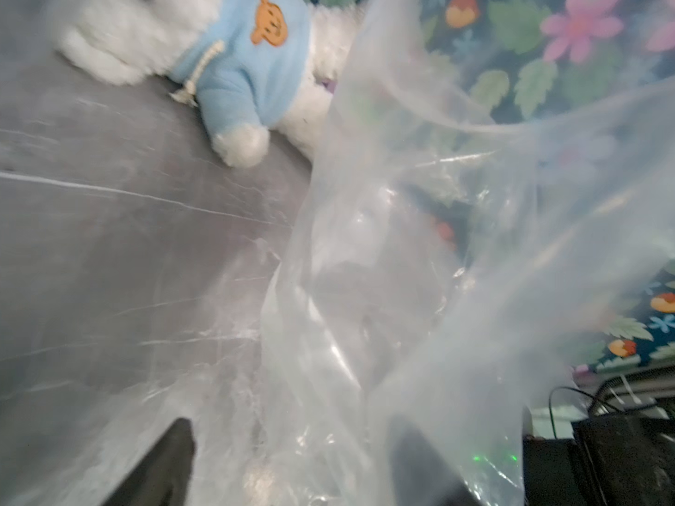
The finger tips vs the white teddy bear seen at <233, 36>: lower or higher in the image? lower
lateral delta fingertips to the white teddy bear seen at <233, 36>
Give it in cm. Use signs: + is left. 4.9
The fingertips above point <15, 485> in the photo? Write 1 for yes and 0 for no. 1
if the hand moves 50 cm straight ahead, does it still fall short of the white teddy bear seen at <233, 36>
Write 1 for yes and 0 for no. 0
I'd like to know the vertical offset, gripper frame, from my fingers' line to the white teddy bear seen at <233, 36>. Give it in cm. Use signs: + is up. 12.2
